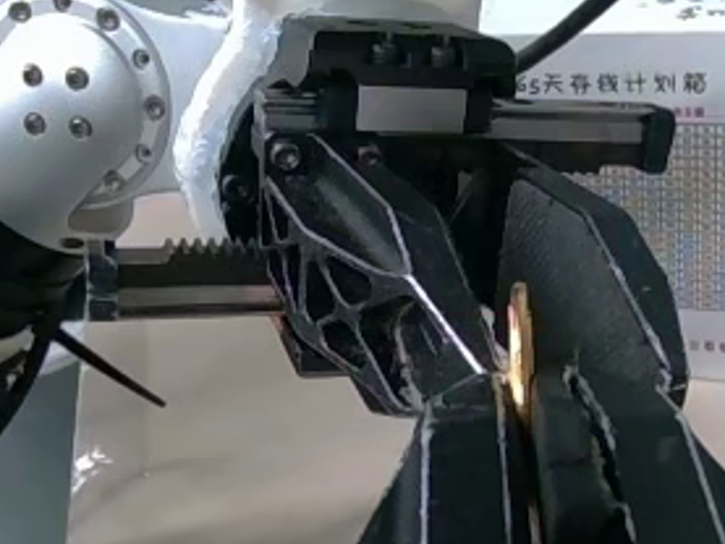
> distance from the spot at (119,116) to the spot at (354,3)? (in mm) Digits only.
92
> Could you estimate how far the spot at (40,17) is from the camera? (in mm) Digits only.
261
> I'd like the distance from the camera to the spot at (372,85). (in mm) Digits only.
166
> Which object has the greater depth, the spot at (621,302) or the spot at (119,116)?
spot at (119,116)
> Quick one: depth of the spot at (642,490)? (in mm) Digits only.
69
